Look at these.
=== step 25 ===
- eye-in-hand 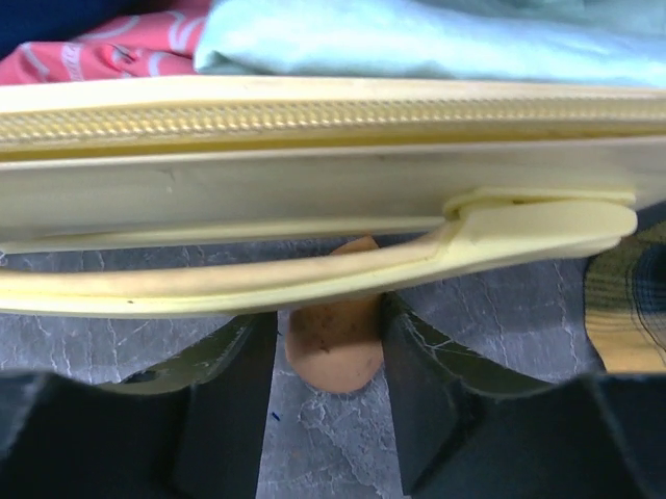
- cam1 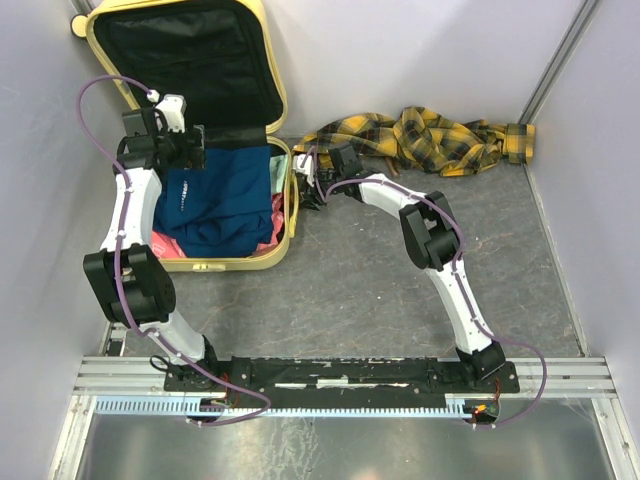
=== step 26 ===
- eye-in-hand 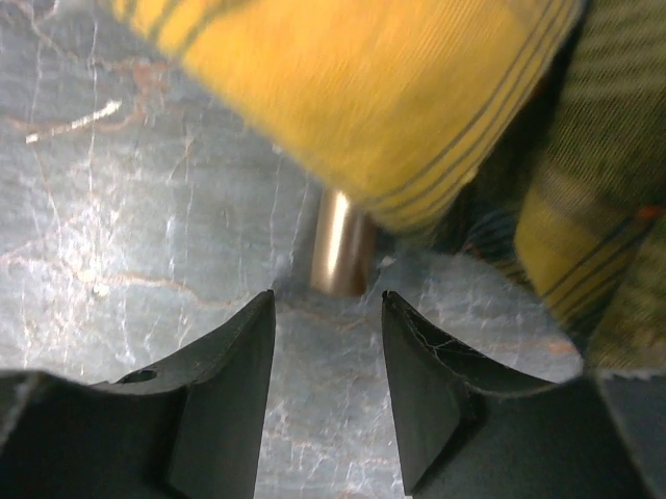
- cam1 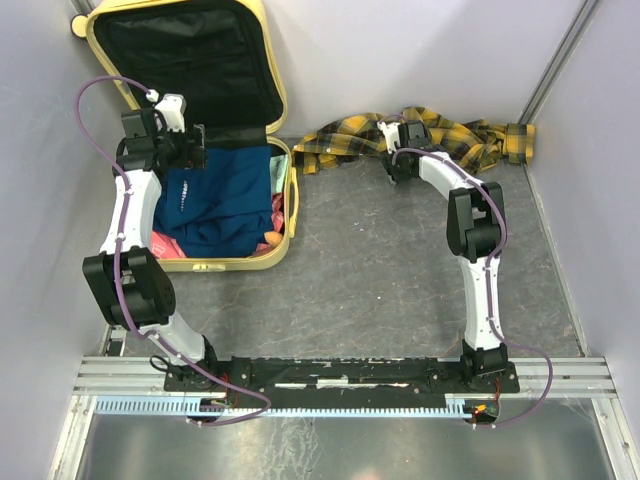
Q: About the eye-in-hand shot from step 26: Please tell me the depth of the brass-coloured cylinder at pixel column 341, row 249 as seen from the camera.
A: 13.1 centimeters
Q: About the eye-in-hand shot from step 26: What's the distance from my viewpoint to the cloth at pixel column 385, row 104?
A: 5.7 centimeters
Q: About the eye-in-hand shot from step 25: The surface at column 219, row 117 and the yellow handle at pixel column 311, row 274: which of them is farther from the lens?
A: The yellow handle at pixel column 311, row 274
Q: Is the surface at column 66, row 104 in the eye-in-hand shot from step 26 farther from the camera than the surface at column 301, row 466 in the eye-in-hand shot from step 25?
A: No
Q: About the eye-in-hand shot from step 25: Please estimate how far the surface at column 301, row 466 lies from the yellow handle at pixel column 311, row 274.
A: 10.2 centimeters
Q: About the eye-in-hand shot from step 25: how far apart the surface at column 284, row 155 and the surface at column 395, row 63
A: 2.6 centimeters
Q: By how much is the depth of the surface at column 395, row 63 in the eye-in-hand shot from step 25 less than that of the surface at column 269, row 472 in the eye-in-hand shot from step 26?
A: 10.1 centimeters
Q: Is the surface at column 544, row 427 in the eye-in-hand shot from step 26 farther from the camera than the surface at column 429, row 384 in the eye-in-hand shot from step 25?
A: No
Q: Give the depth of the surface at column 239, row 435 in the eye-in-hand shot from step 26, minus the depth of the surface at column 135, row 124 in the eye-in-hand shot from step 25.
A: 3.0 centimeters
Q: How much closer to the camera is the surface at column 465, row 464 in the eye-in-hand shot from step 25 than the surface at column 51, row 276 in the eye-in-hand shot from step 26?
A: 8.5 centimeters
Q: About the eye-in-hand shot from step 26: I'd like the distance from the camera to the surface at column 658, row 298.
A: 6.5 centimeters
